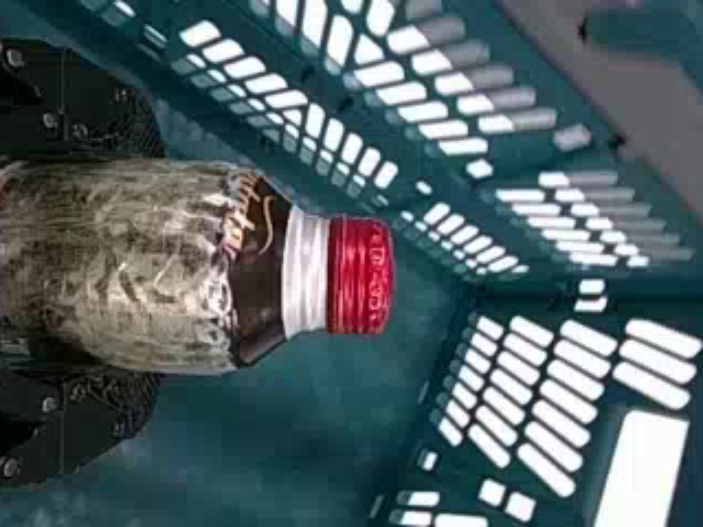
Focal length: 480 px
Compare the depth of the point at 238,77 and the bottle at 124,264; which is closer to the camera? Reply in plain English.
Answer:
Of the bottle at 124,264 and the point at 238,77, the one nearer the lens is the bottle at 124,264.
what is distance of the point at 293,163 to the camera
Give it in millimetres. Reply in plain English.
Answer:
In this image, the depth of the point at 293,163 is roughly 332 millimetres.
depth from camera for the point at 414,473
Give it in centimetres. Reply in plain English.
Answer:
From the lens, the point at 414,473 is about 35.3 centimetres away.
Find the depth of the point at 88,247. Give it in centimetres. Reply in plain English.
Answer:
The range from the camera to the point at 88,247 is 13.1 centimetres.
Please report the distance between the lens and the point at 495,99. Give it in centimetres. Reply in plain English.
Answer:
Measured from the camera, the point at 495,99 is 19.7 centimetres away.
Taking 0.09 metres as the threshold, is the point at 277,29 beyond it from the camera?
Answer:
Yes.
